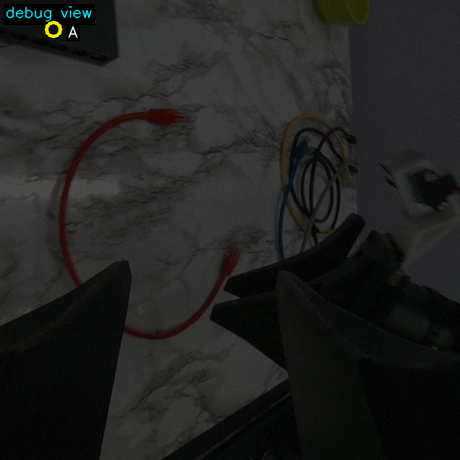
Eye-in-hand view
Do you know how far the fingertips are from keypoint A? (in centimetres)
23.0 centimeters
